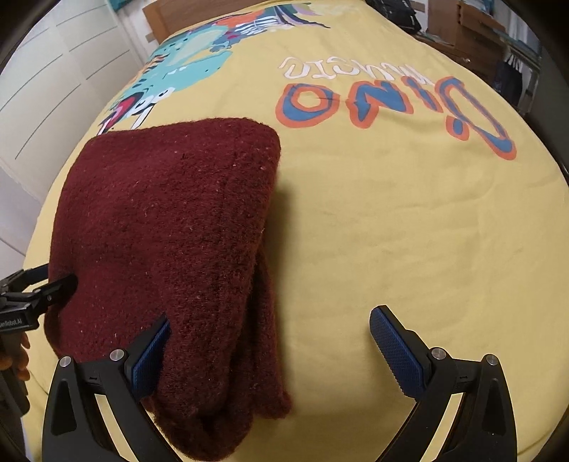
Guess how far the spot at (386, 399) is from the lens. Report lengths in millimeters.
approximately 100 mm
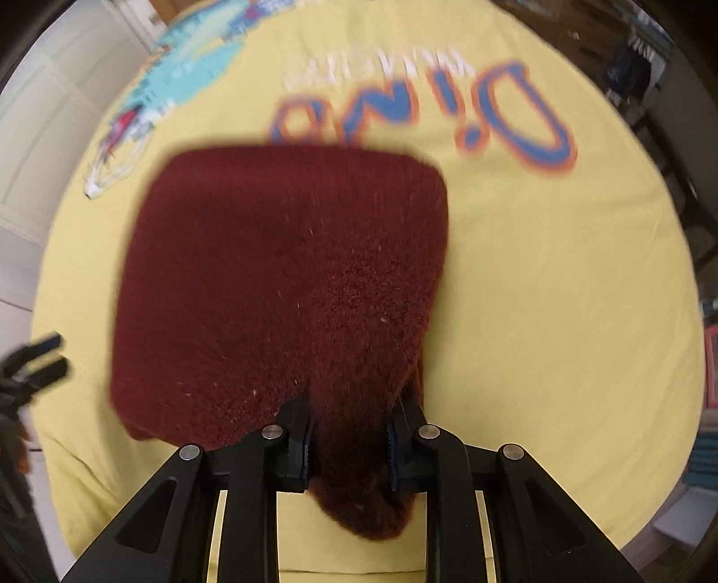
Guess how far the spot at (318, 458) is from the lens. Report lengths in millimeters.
approximately 80 mm
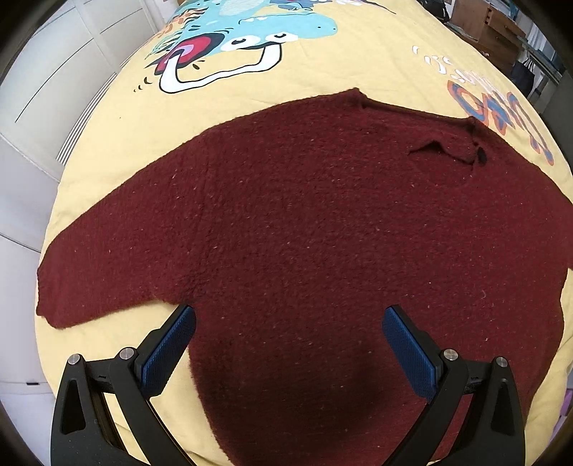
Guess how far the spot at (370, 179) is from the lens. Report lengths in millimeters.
approximately 183 mm
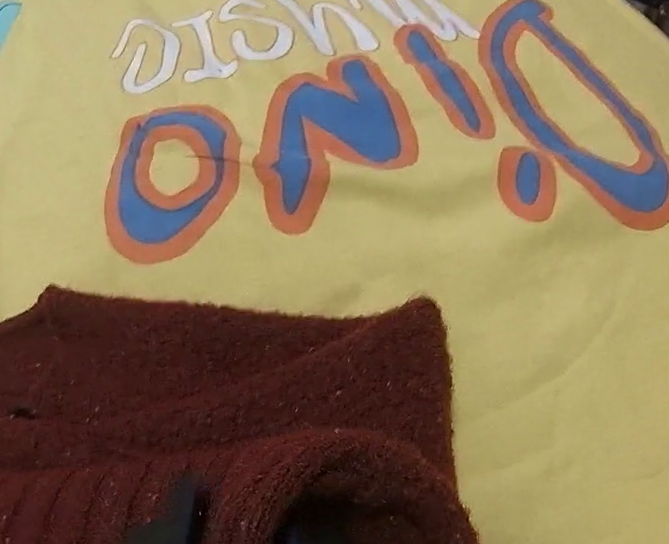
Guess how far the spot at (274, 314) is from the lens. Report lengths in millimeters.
approximately 186 mm
